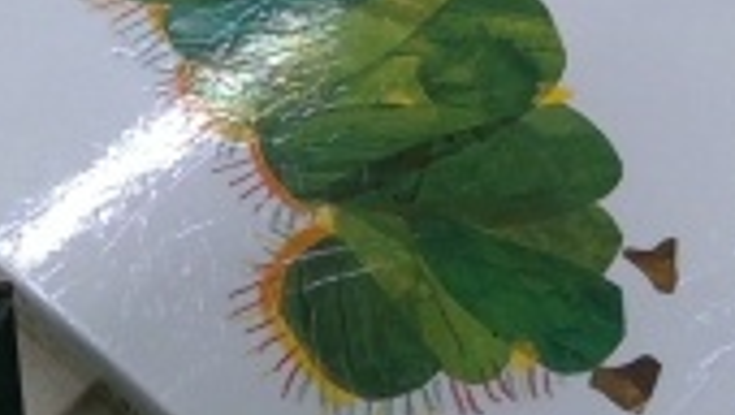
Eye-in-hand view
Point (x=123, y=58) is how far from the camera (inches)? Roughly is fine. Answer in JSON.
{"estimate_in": 4}
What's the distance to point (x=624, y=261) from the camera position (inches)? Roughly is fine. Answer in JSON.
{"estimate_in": 4}
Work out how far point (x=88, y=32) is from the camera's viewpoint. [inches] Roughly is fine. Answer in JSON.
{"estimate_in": 4}
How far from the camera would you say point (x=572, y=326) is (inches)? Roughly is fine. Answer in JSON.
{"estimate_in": 4}
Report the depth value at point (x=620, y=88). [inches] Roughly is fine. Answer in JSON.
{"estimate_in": 4}
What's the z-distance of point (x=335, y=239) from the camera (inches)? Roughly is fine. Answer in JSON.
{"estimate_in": 4}
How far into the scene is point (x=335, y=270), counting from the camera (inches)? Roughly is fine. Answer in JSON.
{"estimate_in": 4}
